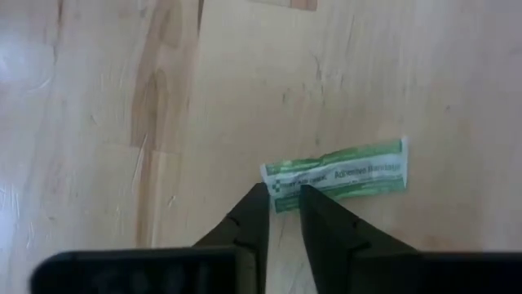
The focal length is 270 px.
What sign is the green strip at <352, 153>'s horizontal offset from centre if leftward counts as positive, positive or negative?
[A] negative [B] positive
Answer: [A] negative
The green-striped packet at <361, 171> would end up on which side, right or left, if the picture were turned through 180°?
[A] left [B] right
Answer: [A] left
